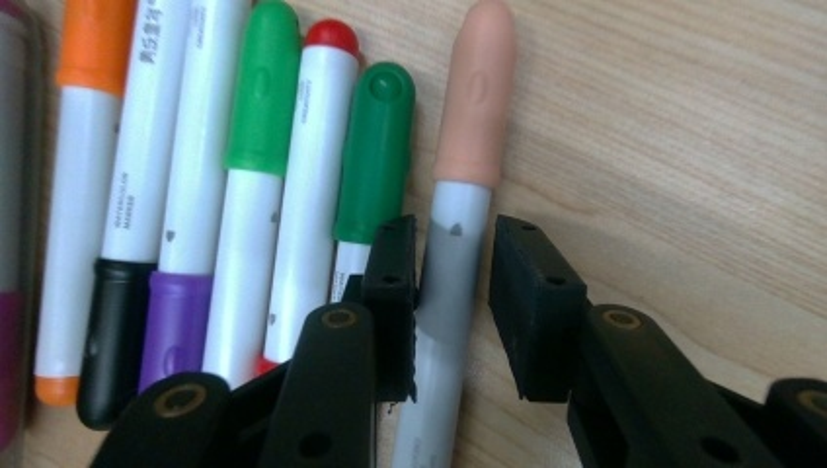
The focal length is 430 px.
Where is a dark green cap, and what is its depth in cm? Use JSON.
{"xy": [377, 141], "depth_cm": 10.6}
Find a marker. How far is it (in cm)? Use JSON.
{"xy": [484, 55], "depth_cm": 10.2}
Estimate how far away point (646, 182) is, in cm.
11.1
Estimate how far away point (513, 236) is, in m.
0.08
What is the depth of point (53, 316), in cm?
11.7
